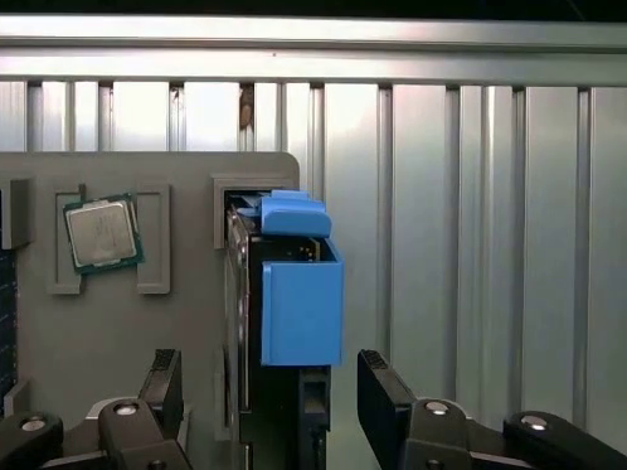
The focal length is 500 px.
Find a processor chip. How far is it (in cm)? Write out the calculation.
Pixel: (102, 224)
Endpoints: (97, 199), (109, 267)
Size in the image = sqrt((109 - 97)^2 + (267 - 199)^2) = 69 px
Physical size: about 3.7 cm
Depth = focal length * physical size / size in the image = 500 * 3.7 / 69 = 26.8 cm
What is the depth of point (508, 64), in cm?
28.8
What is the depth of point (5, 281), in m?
0.258
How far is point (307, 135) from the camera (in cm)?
28.6
